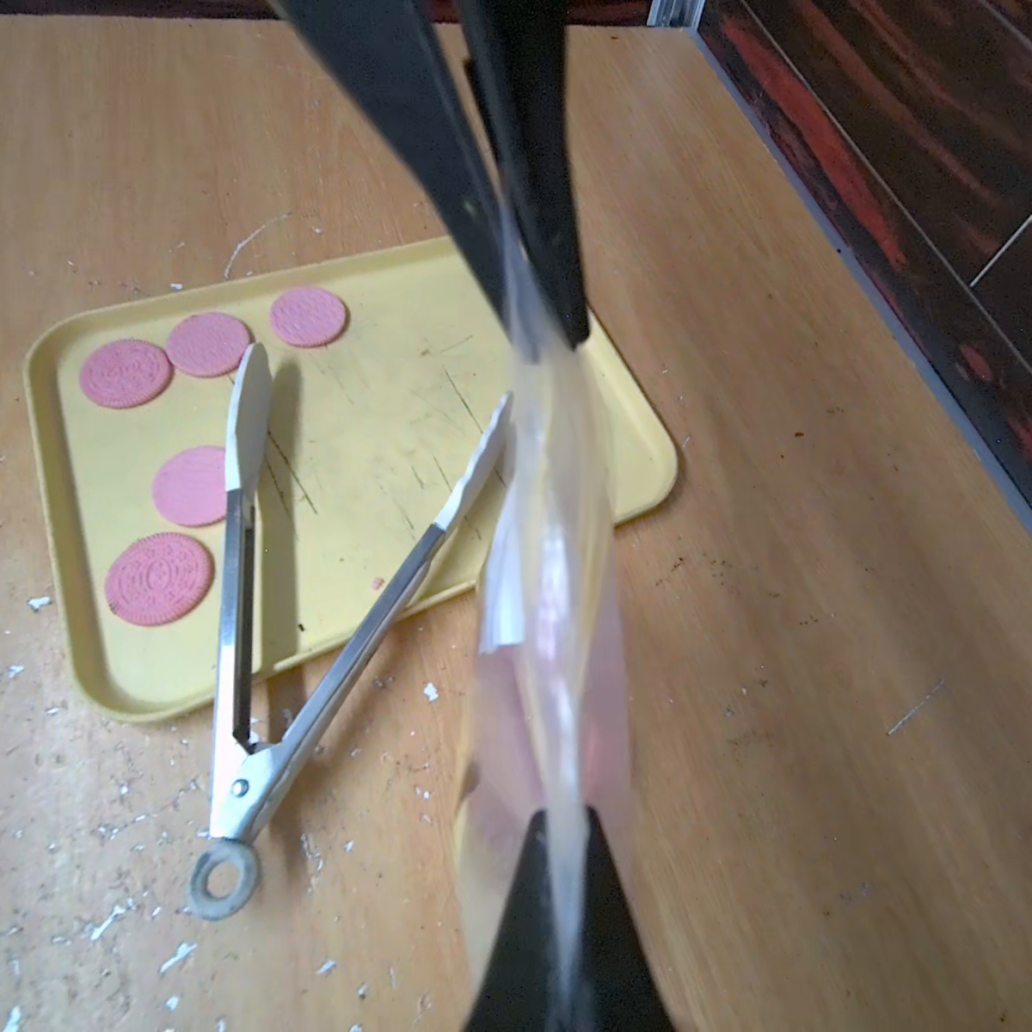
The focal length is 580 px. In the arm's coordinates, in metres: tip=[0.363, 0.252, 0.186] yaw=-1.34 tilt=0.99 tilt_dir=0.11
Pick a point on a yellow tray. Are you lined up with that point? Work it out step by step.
Yellow tray: at (382, 402)
Spot straight below the gripper: (476, 855)
Error right in the picture: about -0.070 m
Error up in the picture: about 0.213 m
Picture right, in the arm's axes = (cos(yaw), sin(yaw)) = (cos(-1.34), sin(-1.34)) = (0.229, -0.973)
Picture up, in the arm's axes = (-sin(yaw), cos(yaw)) = (0.973, 0.229)
Move = error right * picture right + error up * picture up = -0.070 * (0.229, -0.973) + 0.213 * (0.973, 0.229) = (0.191, 0.117) m
New position = tip + move = (0.363, 0.252) + (0.191, 0.117) = (0.554, 0.369) m
Distance to move = sqrt(0.191^2 + 0.117^2) = 0.224 m
Lined up (within 0.02 m)? 0.224 >= 0.02, so no
